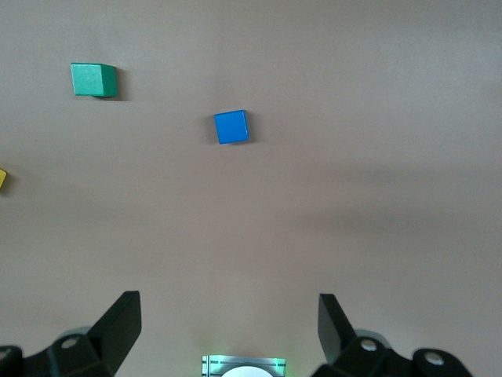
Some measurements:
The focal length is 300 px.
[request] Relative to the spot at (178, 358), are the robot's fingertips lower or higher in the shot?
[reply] Higher.
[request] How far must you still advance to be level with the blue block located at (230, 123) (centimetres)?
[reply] About 35.2 cm.
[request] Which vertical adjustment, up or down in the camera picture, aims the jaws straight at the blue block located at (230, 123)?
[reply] Up.
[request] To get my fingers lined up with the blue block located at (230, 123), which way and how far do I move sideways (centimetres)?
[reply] Left: 2.2 cm.
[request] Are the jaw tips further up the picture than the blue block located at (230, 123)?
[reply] No.
